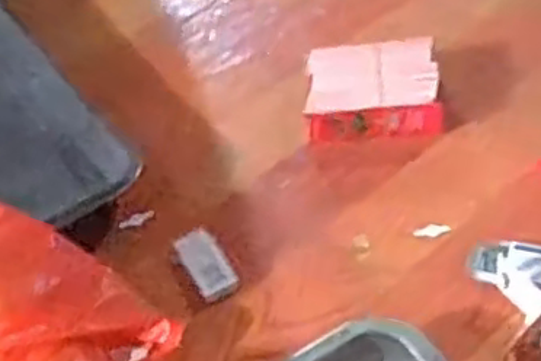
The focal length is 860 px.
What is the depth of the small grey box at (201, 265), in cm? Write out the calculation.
Edges: (185, 233), (226, 296)
Actual span ~ 6.3 cm
Span in the image = sqrt((226 - 185)**2 + (296 - 233)**2) = 75 px
Depth = focal length * actual span / span in the image = 860 * 6.3 / 75 = 72.2 cm
